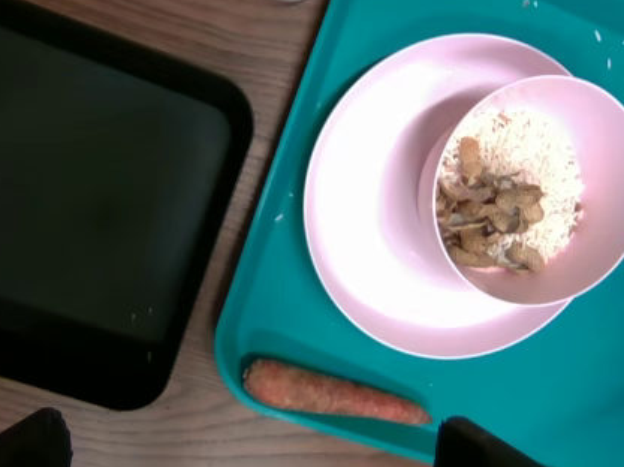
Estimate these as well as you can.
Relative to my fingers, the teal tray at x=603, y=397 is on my right.
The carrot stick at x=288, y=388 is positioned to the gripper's right.
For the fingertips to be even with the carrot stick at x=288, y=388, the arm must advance fifteen centimetres.
